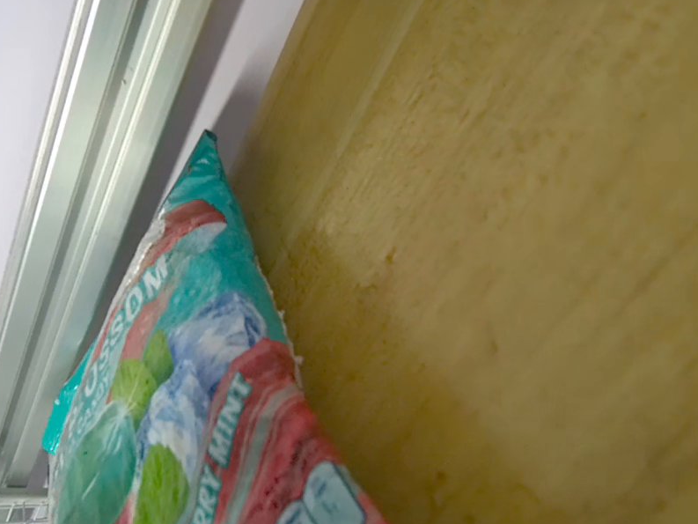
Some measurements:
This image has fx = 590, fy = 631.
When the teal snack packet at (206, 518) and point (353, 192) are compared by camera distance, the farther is point (353, 192).
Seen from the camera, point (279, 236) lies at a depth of 0.17 m.
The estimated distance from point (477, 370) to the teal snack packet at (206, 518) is 0.05 m.
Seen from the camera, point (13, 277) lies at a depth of 0.19 m.
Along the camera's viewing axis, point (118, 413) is 0.13 m out.
